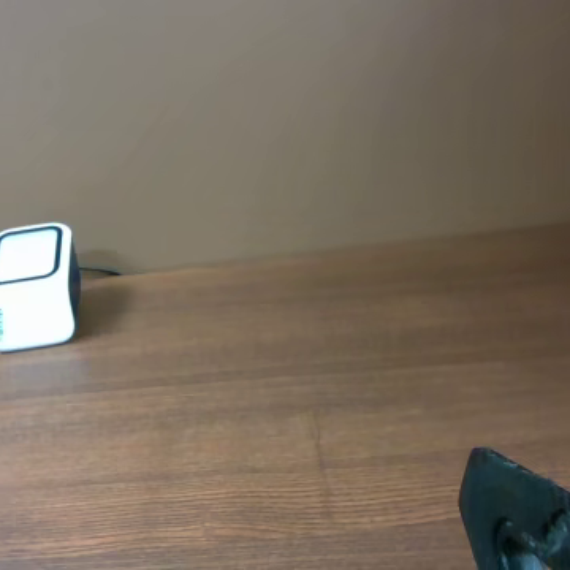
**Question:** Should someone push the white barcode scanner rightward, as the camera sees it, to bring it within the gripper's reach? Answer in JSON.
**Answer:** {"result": "yes"}

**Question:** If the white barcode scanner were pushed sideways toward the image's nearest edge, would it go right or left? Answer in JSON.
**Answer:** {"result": "left"}

